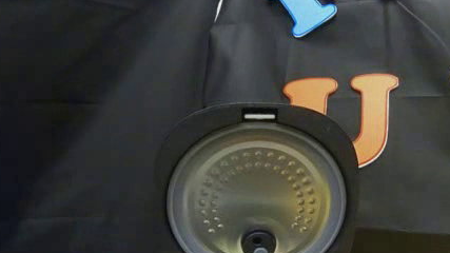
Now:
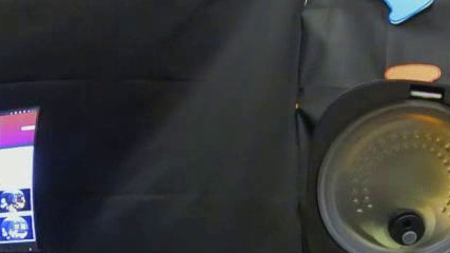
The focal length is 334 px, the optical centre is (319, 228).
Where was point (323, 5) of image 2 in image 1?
[231, 21]
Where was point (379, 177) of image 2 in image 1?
[227, 197]
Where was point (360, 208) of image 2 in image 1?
[212, 227]
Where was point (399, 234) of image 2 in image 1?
[251, 251]
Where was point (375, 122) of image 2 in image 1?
[215, 146]
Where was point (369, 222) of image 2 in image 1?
[222, 240]
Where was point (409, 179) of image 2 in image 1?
[256, 198]
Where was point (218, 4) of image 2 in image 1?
[128, 24]
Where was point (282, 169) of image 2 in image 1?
hidden
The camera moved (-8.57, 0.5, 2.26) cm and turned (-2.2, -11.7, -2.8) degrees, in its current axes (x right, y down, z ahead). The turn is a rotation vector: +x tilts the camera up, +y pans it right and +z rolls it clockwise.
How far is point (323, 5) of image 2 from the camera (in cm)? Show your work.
In image 1: (231, 21)
Lens distortion: too large to triangulate
Depth by eye: about 89.3 cm
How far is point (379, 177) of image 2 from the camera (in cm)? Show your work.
In image 1: (227, 197)
Lens distortion: too large to triangulate
Depth by eye: about 33.4 cm
